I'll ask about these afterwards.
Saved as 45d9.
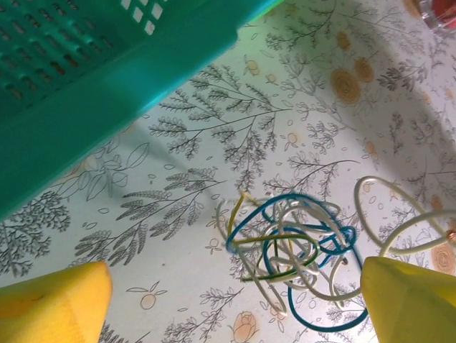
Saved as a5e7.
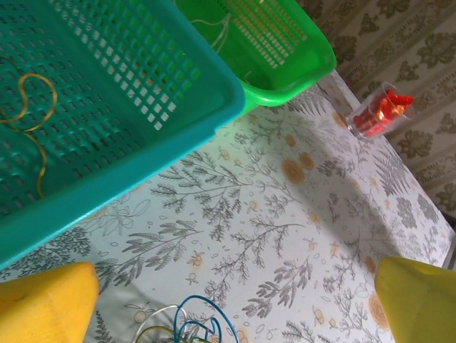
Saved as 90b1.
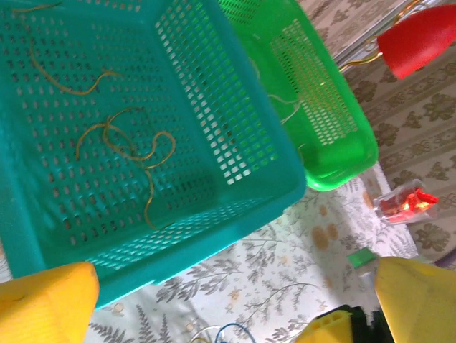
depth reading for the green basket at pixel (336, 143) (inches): 20.5
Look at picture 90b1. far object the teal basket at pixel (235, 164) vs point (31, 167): teal basket at pixel (235, 164)
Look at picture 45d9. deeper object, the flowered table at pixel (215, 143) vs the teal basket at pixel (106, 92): flowered table
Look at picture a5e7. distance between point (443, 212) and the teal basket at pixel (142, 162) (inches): 28.0
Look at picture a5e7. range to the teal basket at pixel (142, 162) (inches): 5.8
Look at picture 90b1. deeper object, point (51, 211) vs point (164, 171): point (164, 171)
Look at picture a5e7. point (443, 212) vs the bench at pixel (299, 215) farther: point (443, 212)
